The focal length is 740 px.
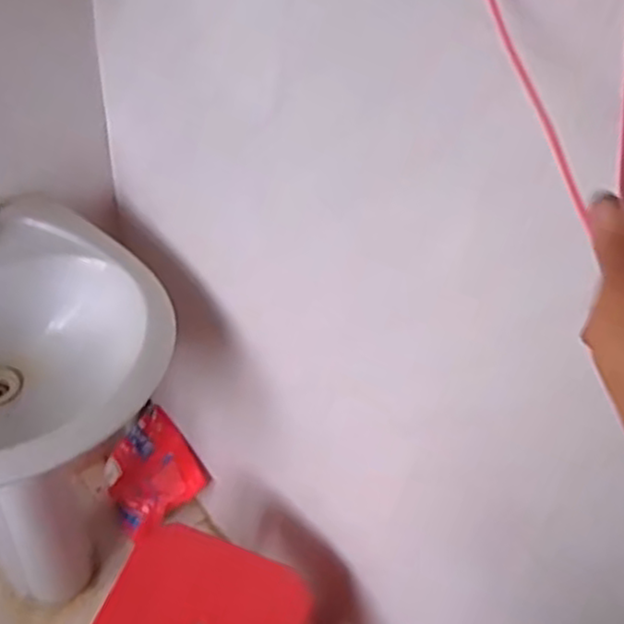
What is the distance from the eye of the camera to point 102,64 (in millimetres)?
1073

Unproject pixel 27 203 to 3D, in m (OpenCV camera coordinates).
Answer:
(-0.445, -0.161, 1.155)

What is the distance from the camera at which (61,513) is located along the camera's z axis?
1.496 meters

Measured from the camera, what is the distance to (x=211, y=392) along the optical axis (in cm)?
139.6

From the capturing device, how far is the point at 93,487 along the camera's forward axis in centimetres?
162.3

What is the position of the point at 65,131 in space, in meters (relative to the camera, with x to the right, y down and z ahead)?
(-0.371, -0.261, 1.125)

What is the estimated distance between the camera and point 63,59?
104.8 cm

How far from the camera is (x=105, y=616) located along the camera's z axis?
97.2cm

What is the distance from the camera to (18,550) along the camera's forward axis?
141.1cm

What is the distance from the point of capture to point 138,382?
36.78 inches

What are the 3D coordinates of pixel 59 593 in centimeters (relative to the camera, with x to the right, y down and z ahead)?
(-53.2, 59.3, 145.4)

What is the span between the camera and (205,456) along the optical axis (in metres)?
1.444
